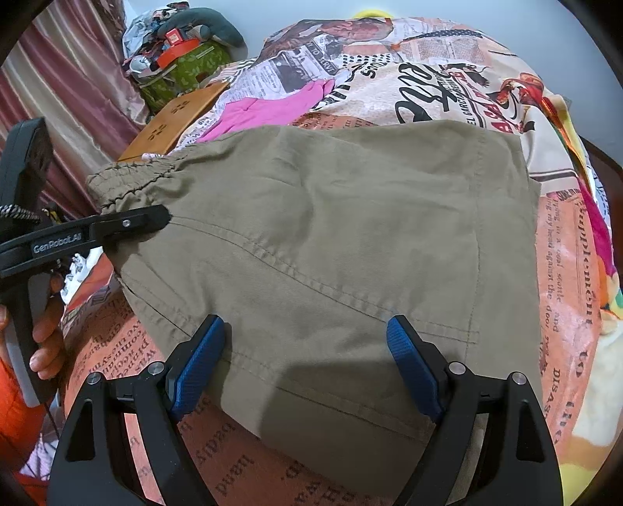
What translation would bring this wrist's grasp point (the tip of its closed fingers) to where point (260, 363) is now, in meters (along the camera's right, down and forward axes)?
(-0.020, 0.009, -0.033)

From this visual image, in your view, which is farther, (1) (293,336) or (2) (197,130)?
(2) (197,130)

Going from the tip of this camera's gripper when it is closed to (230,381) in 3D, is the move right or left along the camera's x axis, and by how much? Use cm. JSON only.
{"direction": "left", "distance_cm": 3.3}

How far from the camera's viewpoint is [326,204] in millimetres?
148

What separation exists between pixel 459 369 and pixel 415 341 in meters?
0.023

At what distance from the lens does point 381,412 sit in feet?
0.267

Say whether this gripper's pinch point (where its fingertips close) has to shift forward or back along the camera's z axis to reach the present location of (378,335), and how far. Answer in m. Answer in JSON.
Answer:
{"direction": "back", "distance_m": 0.024}

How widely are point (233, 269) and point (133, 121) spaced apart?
185.4cm

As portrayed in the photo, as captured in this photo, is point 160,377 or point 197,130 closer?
point 160,377

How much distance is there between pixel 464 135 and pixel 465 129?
1.0 cm

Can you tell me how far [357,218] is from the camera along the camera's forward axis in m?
0.141

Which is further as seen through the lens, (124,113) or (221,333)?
(124,113)

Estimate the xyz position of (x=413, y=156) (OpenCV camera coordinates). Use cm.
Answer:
(9.7, -9.1, 18.6)

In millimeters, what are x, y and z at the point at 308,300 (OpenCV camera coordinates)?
(2, 20, 116)

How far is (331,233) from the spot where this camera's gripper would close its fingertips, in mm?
53

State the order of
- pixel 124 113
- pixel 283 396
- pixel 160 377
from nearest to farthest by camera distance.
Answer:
pixel 160 377 → pixel 283 396 → pixel 124 113

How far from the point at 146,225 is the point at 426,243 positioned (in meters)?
0.184

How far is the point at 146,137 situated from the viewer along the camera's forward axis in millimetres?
613

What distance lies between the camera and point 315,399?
8.7 centimetres

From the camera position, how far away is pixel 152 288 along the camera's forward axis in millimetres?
120

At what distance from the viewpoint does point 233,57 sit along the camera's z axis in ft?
4.031

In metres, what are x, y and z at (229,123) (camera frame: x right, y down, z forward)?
(-0.148, -0.264, 0.403)

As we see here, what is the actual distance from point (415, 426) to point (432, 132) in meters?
0.239

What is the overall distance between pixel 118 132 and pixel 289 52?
1428 millimetres

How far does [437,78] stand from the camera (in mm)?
241

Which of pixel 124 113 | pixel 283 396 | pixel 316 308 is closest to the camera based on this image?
pixel 283 396

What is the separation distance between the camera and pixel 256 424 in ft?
0.270
